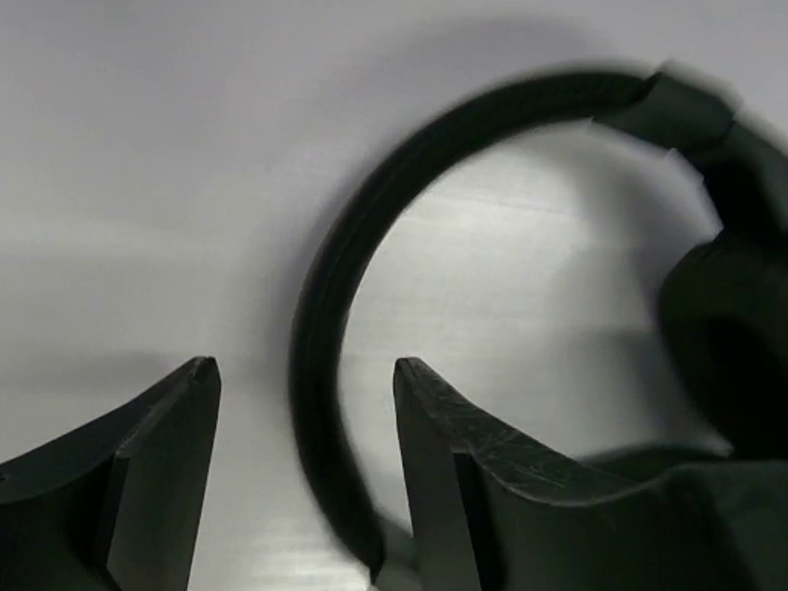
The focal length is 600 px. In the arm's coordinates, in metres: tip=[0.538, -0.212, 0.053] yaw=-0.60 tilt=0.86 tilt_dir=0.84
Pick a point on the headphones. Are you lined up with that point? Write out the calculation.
Headphones: at (735, 302)
Where the gripper would land if lowered straight down: (295, 356)
Offset right in the image ≈ 0.114 m
Offset up in the image ≈ 0.015 m
Image right, in the arm's axes = (cos(yaw), sin(yaw)) = (cos(-0.60), sin(-0.60)) = (0.825, -0.565)
Image up, in the arm's axes = (-sin(yaw), cos(yaw)) = (0.565, 0.825)
Move = offset right × image right + offset up × image up = 0.114 × (0.825, -0.565) + 0.015 × (0.565, 0.825) = (0.103, -0.052) m
New position = tip + move = (0.538, -0.212) + (0.103, -0.052) = (0.641, -0.264) m
Length of the move = √(0.103² + (-0.052)²) = 0.115 m
Lined up (within 0.02 m)? 0.115 ≥ 0.02, so no
